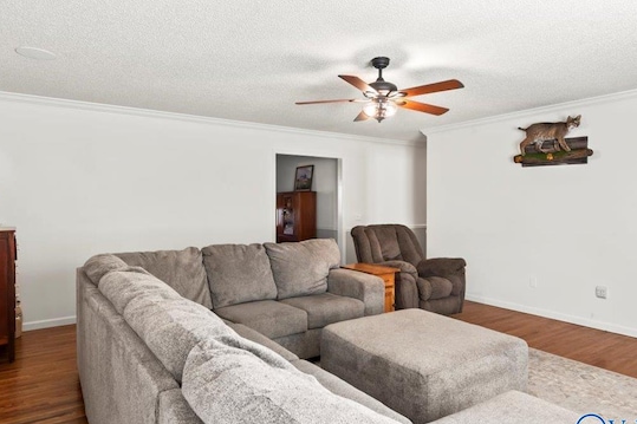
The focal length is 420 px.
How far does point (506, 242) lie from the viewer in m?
5.17

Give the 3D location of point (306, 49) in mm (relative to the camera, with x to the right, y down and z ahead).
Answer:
(-80, -1117, 2864)

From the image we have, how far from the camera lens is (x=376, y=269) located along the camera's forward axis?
3.90 m

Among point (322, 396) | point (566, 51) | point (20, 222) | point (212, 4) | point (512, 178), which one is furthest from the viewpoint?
point (512, 178)

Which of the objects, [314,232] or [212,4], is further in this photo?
[314,232]

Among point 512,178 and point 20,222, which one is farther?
point 512,178

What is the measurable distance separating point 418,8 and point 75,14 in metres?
1.91

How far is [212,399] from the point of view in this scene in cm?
90

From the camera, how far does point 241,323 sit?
2.91m

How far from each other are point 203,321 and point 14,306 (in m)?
2.89

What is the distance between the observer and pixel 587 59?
10.1 ft

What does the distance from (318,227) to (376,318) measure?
4606 millimetres

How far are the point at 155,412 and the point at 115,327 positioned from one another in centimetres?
61

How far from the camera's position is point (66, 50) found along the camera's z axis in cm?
288

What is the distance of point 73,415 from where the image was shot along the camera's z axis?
8.22ft

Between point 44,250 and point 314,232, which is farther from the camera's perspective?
point 314,232

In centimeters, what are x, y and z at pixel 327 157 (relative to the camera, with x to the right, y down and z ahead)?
(14, -82, 631)

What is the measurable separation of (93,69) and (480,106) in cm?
381

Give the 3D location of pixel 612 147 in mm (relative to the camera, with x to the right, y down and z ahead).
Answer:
(2941, -651, 4192)

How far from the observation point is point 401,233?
17.9ft

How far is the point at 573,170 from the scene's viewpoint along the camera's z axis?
450cm

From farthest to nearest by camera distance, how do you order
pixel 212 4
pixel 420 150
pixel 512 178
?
pixel 420 150
pixel 512 178
pixel 212 4

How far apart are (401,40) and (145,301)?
218 centimetres
